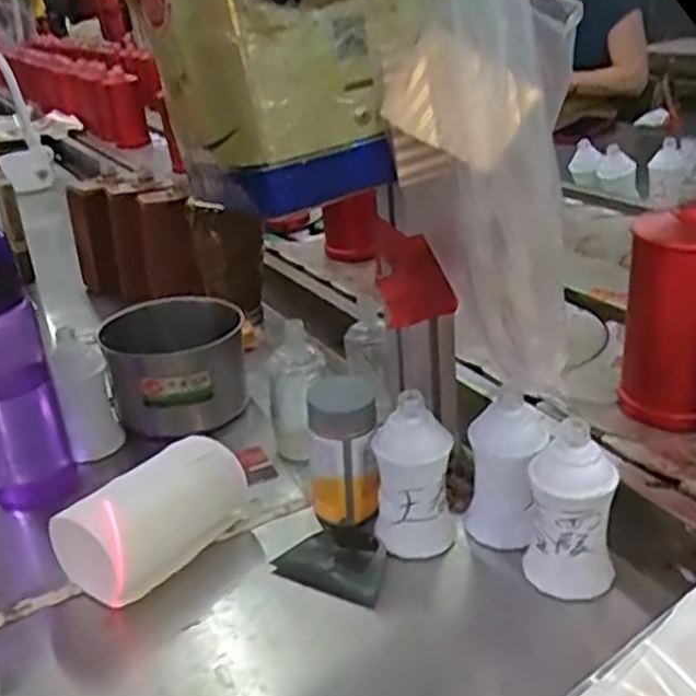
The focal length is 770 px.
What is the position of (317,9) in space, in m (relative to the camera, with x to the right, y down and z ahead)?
(-0.016, -0.179, 0.410)

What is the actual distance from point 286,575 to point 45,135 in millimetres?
1686

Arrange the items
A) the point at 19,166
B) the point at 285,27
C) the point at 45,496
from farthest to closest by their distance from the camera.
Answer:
the point at 19,166 > the point at 45,496 > the point at 285,27

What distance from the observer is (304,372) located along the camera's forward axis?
66.5 centimetres

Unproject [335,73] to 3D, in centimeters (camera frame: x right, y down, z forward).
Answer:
(-0.7, -15.3, 43.2)

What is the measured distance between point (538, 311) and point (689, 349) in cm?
22.5

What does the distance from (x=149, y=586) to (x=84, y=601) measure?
0.149 feet

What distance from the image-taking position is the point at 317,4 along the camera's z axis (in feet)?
1.34

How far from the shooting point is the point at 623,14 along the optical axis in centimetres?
182.5

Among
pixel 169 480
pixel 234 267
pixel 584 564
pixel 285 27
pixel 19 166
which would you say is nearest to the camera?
pixel 285 27

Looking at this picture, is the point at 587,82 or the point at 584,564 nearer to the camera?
the point at 584,564

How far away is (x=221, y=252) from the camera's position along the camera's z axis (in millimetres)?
881

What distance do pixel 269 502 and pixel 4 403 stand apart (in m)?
0.22

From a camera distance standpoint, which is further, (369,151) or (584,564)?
(584,564)

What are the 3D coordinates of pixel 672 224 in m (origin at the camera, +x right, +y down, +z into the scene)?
(0.251, -0.095, 0.598)

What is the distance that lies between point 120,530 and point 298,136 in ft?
0.99

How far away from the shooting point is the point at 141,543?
0.55 meters

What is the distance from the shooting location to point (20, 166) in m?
1.50

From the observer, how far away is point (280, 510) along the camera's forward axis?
0.62 meters

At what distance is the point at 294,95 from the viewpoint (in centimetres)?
42.7

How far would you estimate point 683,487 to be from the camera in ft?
1.84

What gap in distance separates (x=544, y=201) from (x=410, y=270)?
0.460 feet

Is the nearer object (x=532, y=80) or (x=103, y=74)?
(x=532, y=80)
